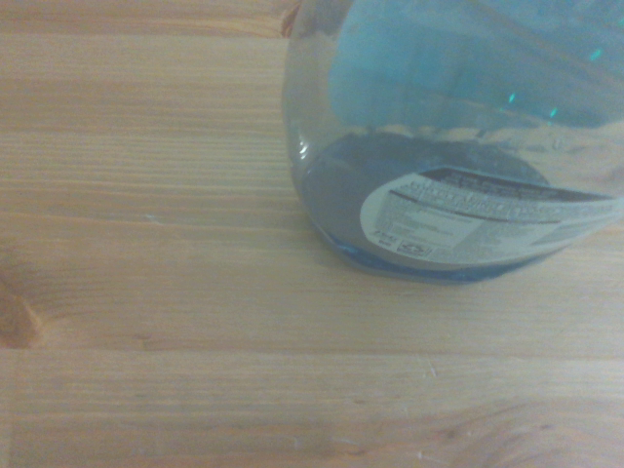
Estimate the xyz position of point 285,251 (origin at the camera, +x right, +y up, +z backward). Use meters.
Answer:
(-0.010, -0.004, -0.248)

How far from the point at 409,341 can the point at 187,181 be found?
11.6 cm

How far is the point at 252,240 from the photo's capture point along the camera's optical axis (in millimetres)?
249

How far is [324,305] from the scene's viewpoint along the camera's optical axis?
0.244 meters

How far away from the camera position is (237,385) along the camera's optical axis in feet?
0.785

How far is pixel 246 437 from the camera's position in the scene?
0.236m

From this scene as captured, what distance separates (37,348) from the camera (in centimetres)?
24.2

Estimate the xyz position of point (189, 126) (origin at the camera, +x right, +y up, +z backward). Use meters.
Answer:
(-0.052, 0.050, -0.258)

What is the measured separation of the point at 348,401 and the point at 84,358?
0.356ft

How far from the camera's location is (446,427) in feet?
0.773

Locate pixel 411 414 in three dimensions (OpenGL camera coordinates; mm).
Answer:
(41, -70, -237)

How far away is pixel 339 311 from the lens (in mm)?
244

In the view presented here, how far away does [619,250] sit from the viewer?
24.7cm

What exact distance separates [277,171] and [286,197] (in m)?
0.012

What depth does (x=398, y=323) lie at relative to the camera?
0.243m

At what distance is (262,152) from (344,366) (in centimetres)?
9.7

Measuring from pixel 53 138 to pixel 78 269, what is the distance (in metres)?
0.059

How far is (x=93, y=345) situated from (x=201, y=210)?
0.071 metres
